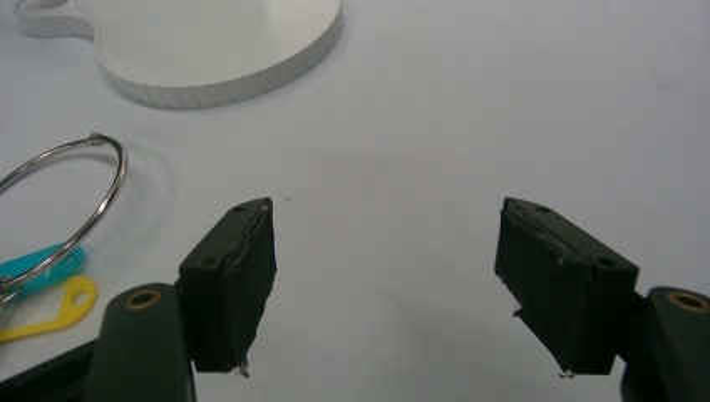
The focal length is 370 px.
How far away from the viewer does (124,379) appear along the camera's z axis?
0.05 metres

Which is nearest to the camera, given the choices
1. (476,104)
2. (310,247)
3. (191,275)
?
(191,275)

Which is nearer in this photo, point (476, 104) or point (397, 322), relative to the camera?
point (397, 322)

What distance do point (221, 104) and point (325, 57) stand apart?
0.237ft

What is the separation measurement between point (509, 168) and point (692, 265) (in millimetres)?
79

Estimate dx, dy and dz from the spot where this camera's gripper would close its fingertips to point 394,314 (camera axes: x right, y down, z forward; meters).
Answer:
(0.006, 0.037, 0.027)

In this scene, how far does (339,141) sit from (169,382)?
155mm

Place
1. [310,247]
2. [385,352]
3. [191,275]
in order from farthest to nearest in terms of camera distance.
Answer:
1. [310,247]
2. [385,352]
3. [191,275]

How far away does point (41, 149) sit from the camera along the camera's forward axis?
0.20m

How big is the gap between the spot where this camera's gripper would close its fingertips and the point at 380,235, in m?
0.05

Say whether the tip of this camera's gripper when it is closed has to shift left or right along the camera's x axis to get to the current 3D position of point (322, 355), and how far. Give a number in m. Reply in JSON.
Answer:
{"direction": "left", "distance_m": 0.021}

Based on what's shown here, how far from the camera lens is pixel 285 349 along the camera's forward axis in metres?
0.14

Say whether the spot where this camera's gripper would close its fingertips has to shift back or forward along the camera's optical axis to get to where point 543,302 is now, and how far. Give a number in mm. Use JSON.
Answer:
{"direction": "back", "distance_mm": 33}

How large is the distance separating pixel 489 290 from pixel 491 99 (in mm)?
112

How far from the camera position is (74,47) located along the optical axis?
0.864ft

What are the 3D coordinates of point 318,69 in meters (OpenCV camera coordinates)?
(-0.022, -0.082, 0.228)

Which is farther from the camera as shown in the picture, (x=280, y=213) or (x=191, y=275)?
(x=280, y=213)

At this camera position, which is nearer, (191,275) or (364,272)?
(191,275)

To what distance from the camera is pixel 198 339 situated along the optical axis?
0.07m

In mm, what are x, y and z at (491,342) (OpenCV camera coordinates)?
(50, 51, 131)

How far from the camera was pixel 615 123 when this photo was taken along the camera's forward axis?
18.7 centimetres

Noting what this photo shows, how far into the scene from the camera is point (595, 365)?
0.07 meters

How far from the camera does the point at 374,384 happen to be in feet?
0.41

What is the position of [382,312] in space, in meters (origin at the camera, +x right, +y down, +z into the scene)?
(0.011, 0.043, 0.140)

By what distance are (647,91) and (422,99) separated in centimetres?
12.3

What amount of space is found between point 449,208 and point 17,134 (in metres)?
0.25

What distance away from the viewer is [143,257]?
160 millimetres
